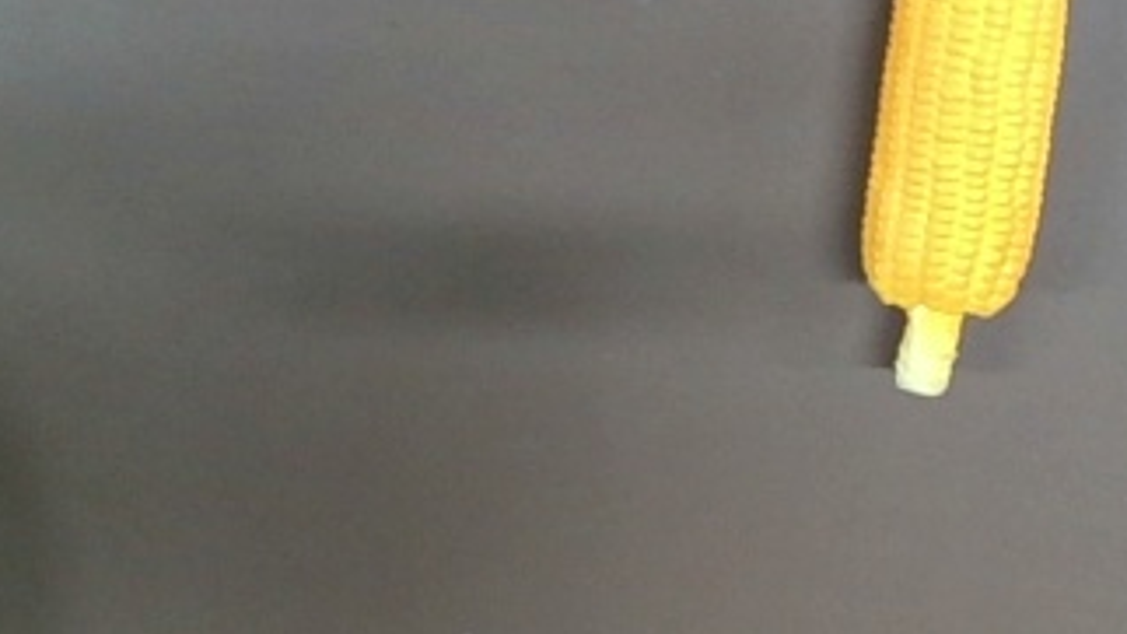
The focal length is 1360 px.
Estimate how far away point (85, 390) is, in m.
0.478
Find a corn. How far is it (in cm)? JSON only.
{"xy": [981, 43], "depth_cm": 36.7}
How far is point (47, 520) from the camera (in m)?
0.497
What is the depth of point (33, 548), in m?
0.502
